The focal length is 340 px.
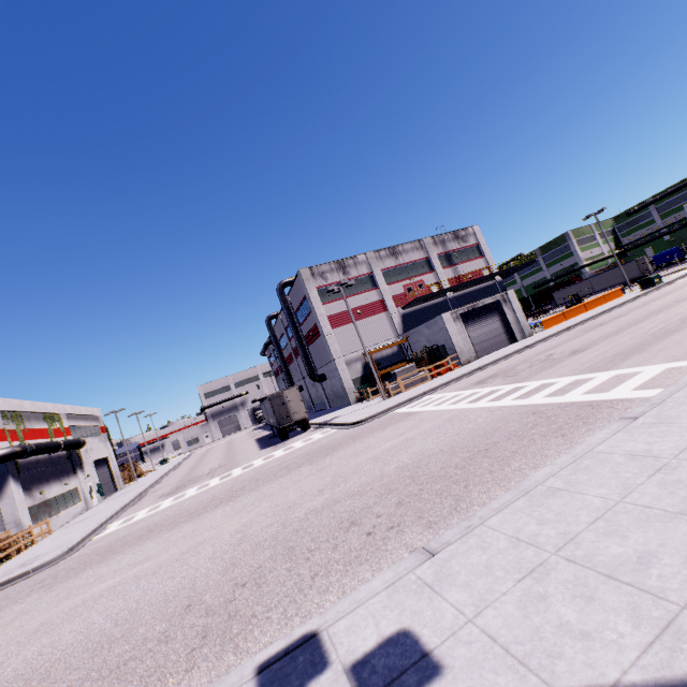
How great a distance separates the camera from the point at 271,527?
9383mm

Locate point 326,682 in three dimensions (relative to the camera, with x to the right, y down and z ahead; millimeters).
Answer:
(-169, 3439, 3488)

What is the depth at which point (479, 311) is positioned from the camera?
32094mm

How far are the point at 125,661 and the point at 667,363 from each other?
1472cm

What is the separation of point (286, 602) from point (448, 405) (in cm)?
1269

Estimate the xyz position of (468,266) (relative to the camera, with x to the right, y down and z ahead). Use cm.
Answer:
(1560, -957, 4284)

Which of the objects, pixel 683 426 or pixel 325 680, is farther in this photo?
pixel 683 426

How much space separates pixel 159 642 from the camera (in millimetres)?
5910

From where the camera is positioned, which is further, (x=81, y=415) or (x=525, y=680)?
(x=81, y=415)

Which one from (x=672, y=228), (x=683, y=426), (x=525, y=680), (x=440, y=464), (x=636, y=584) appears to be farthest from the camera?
(x=672, y=228)

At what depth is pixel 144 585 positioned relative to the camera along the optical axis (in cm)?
877

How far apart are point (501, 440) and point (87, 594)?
1242cm

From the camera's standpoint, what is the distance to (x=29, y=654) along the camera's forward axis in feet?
24.3

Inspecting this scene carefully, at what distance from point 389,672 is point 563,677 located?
60.4 inches

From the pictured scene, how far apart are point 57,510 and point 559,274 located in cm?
9392

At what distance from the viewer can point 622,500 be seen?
4480mm

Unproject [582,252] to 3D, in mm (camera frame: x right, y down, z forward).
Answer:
(52626, -19986, 75688)

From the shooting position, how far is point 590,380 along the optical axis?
11.5 meters

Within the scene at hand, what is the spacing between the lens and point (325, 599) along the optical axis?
530 centimetres

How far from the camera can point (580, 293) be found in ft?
204

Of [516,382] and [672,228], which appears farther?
[672,228]

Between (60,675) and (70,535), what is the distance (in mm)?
19485

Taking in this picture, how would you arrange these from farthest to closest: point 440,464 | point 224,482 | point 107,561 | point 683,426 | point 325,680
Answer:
point 224,482 > point 107,561 > point 440,464 > point 683,426 > point 325,680
